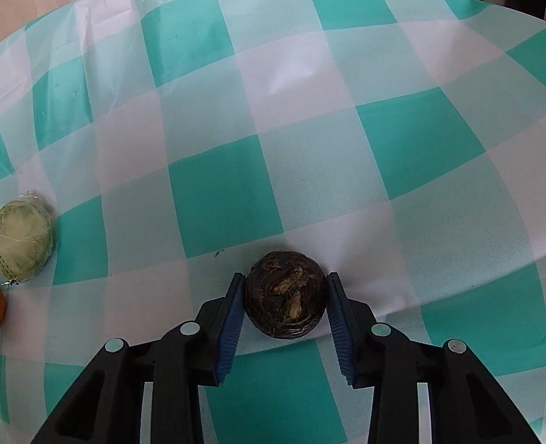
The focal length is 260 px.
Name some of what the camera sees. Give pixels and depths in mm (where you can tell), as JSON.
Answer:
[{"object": "dark brown fruit", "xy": [285, 301], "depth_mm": 102}, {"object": "wrapped green fruit", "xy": [20, 246]}, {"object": "checked tablecloth", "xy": [326, 129], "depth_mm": 131}]

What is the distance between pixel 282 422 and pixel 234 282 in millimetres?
70

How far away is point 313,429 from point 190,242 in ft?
0.38

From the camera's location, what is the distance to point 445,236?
0.09 m

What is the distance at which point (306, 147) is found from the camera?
0.13m

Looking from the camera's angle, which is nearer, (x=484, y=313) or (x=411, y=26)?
(x=484, y=313)

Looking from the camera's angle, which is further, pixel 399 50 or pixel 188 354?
pixel 399 50

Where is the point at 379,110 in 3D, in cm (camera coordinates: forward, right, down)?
(12.5, 5.9, -6.2)

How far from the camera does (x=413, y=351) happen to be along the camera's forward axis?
0.06 meters

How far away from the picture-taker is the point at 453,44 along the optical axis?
109 mm

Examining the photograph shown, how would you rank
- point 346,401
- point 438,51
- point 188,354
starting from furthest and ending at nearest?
1. point 438,51
2. point 346,401
3. point 188,354

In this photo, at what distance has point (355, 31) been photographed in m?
0.12

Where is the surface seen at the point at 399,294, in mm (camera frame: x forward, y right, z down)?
(102, 56, 33)

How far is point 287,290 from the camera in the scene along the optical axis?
103 millimetres

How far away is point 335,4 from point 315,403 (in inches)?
8.90

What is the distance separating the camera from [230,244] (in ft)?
0.45

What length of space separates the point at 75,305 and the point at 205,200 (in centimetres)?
11.3

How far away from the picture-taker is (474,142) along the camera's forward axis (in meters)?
0.09
